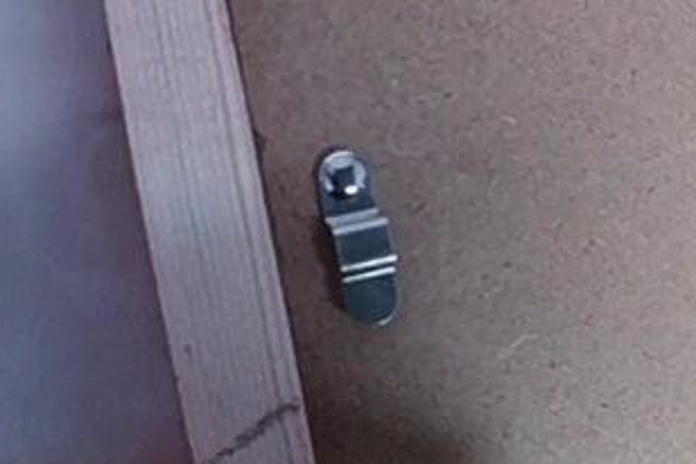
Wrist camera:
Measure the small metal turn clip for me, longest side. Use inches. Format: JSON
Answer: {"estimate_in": 1.0}
